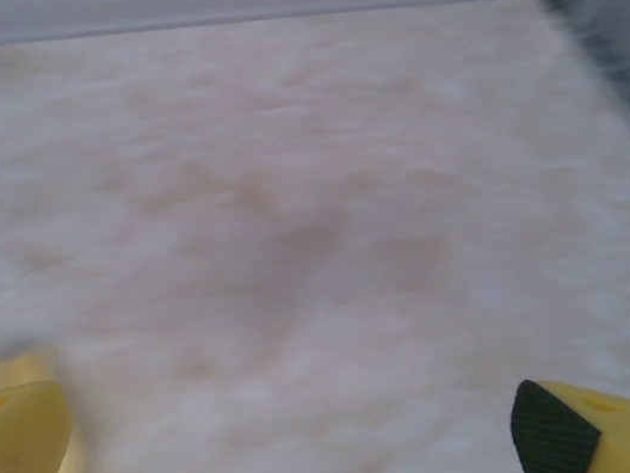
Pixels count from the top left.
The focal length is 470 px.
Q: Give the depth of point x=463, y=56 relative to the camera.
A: The depth is 456 mm.
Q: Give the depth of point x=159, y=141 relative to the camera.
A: The depth is 380 mm.
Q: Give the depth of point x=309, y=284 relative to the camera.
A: The depth is 323 mm.
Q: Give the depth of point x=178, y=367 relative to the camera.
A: The depth is 289 mm.
